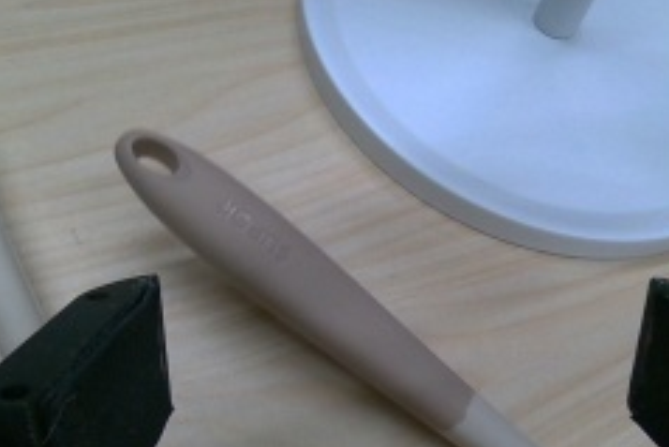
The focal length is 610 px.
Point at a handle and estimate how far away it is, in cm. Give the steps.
Position in the image: (212, 212)
Edge pixels: (122, 138), (462, 415)
Apparent size = √((462 - 122)² + (415 - 138)²) = 439 px
Real size ≈ 12.0 cm
Distance = focal length · real size / apparent size = 610 · 12.0 / 439 = 16.7 cm
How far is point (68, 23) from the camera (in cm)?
21.8
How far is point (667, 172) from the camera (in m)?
0.230
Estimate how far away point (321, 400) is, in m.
0.180
